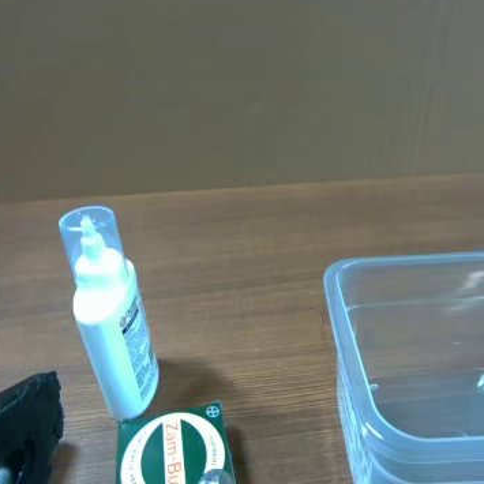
Question: Give me the in-plane correction for aiming the gripper at the small green-labelled box located at column 175, row 450. No need to be exact.
Answer: 56 millimeters left, then 137 millimeters down

Question: What forward advance puts the fingertips level with the small green-labelled box located at column 175, row 450? No need to be exact.
Answer: roughly 95 millimeters

